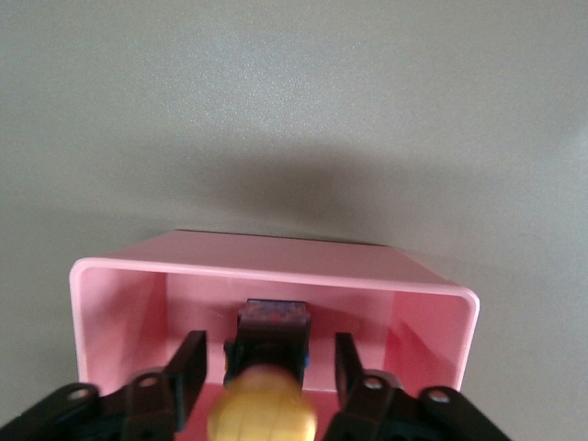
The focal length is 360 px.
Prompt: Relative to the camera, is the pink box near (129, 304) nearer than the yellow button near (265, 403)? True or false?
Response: False.

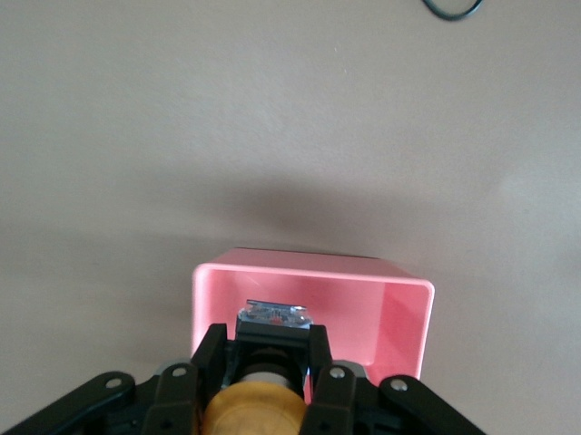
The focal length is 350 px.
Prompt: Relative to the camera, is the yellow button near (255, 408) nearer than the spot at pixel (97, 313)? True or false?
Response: True.

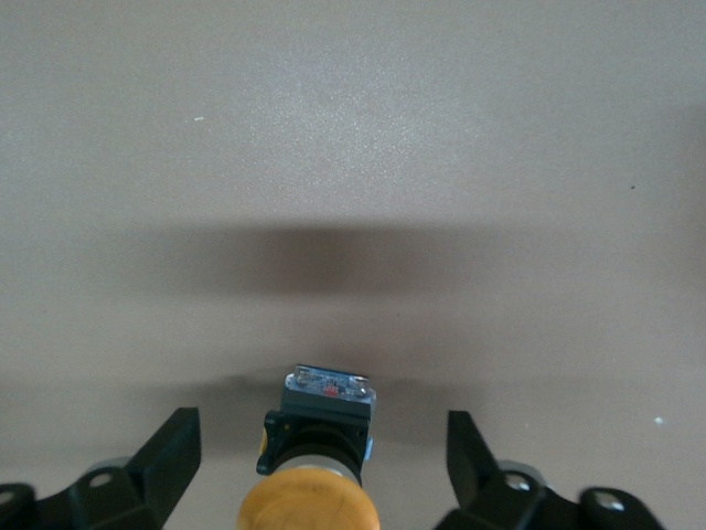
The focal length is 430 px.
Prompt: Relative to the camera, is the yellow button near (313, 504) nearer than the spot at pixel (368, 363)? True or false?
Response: True.

